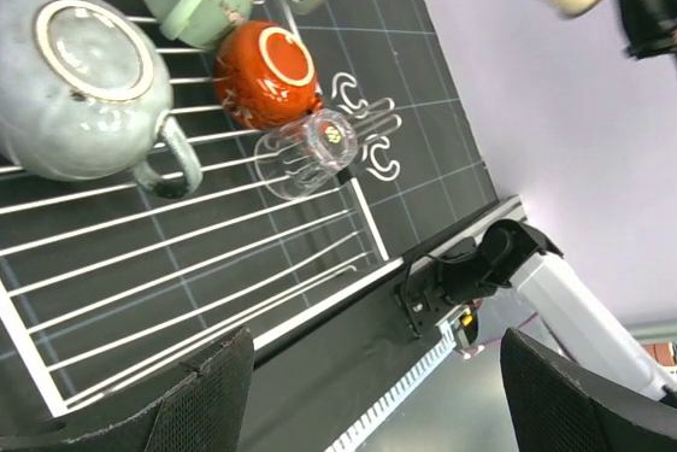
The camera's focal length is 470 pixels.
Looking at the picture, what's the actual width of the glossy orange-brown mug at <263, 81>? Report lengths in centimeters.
around 8.1 cm

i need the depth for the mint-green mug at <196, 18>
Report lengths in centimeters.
around 35.5 cm

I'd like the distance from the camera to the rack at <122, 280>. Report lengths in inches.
around 13.8 in

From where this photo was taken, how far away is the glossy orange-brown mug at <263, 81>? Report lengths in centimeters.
around 35.9 cm

